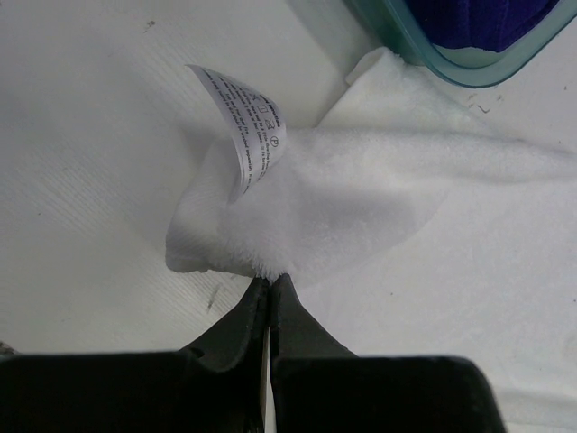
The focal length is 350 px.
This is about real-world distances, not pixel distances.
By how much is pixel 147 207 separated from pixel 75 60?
107 mm

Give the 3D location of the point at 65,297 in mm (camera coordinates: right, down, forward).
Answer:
(-167, 57, 253)

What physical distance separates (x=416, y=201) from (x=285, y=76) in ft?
0.527

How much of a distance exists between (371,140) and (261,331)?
22.8cm

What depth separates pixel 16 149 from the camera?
0.228m

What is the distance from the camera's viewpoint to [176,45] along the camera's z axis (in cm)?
24.8

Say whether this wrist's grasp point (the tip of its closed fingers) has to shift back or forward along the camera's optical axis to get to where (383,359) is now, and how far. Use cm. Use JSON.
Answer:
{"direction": "back", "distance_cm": 11.4}

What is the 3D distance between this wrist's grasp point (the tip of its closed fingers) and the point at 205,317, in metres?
0.166

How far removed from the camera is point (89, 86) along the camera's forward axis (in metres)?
0.235

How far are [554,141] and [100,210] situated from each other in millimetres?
452

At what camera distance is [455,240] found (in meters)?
0.360

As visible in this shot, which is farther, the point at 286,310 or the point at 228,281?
the point at 228,281

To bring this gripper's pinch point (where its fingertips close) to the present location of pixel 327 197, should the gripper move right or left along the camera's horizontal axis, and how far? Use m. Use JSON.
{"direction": "right", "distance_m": 0.033}

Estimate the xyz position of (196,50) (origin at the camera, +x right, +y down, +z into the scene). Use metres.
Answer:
(-0.071, -0.123, 0.253)

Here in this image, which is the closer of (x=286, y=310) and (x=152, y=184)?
(x=286, y=310)

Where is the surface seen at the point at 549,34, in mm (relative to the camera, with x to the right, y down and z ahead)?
(191, -138, 260)

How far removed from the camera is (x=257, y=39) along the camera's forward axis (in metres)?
0.265

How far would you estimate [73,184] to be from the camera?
0.242 metres

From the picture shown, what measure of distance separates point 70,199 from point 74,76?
83 millimetres

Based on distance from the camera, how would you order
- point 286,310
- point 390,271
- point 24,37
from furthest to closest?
1. point 390,271
2. point 24,37
3. point 286,310

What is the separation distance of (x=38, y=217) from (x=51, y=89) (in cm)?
8.6

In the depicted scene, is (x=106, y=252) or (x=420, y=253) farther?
(x=420, y=253)

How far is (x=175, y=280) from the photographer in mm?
276

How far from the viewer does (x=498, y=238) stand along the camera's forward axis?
380mm

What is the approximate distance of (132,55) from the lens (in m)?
0.240

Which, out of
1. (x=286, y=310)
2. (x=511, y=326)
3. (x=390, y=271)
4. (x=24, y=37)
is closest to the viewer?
(x=286, y=310)

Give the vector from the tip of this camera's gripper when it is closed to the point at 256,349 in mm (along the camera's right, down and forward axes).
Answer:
(0, 4, -73)
